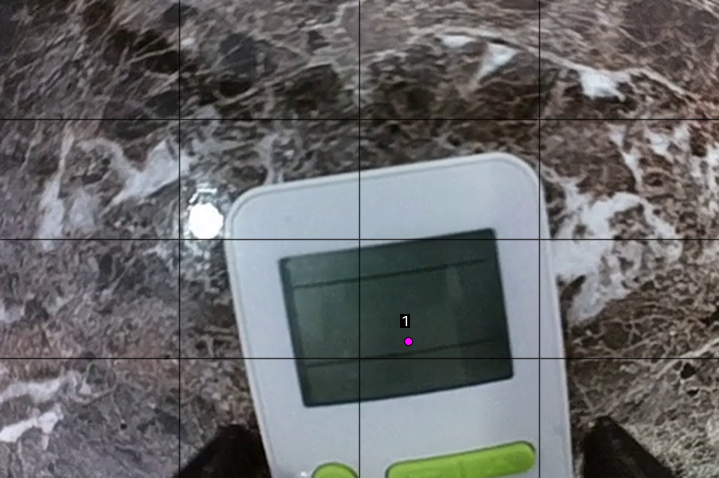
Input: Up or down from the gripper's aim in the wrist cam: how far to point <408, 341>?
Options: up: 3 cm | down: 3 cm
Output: up: 3 cm
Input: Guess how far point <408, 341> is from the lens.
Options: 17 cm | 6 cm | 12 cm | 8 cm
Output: 8 cm
